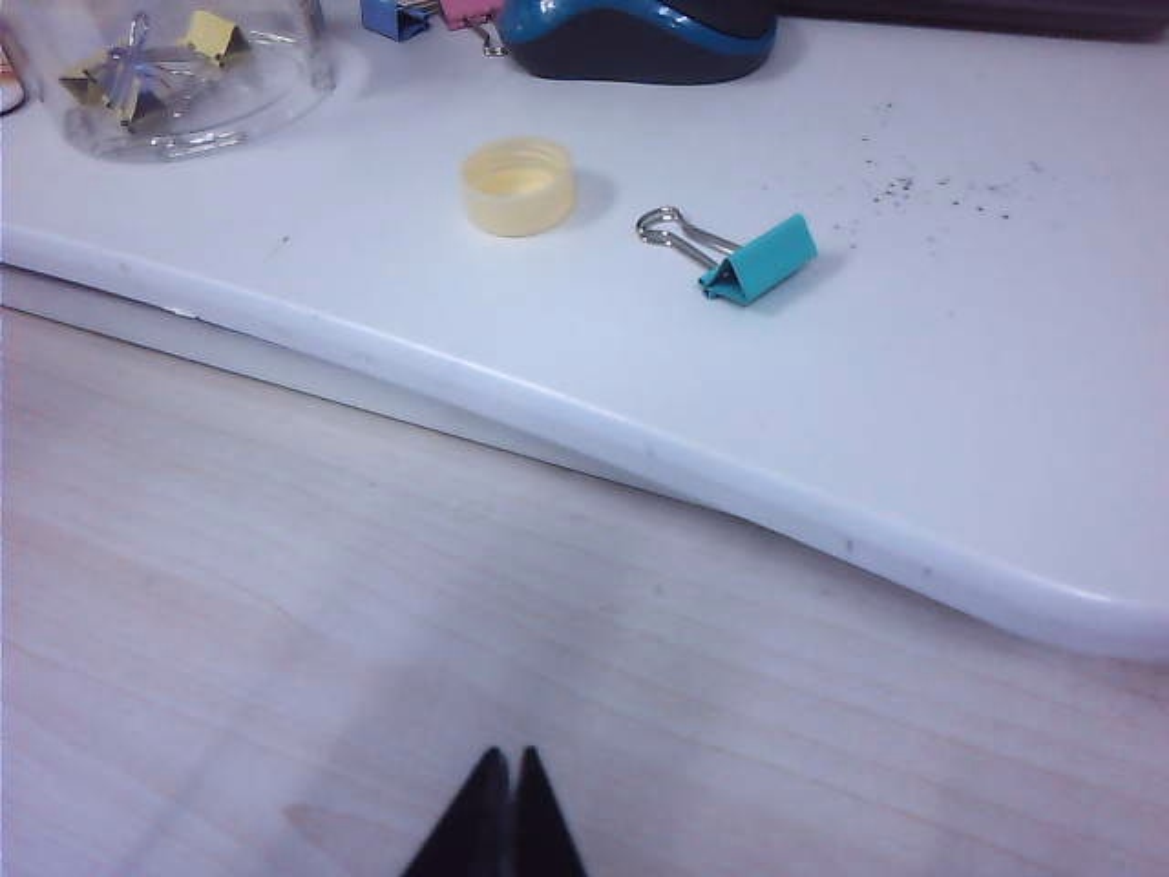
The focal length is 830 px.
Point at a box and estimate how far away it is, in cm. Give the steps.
Pixel: (276, 83)
Edges: (28, 80), (333, 80)
Size in pixels = 333 - 28 = 305 px
Actual size ≈ 10.1 cm
Distance from the camera = focal length × actual size / size in pixels = 830 × 10.1 / 305 = 27.5 cm
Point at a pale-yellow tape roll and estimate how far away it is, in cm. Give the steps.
Pixel: (521, 189)
Edges: (462, 192), (575, 182)
Size in pixels = √((575 - 462)² + (192 - 182)²) = 113 px
Actual size ≈ 3.2 cm
Distance from the camera = focal length × actual size / size in pixels = 830 × 3.2 / 113 = 23.5 cm
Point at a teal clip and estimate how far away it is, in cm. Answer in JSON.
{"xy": [758, 262], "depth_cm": 19.9}
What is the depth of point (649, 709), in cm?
19.6
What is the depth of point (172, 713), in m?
0.205
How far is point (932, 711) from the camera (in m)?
0.191
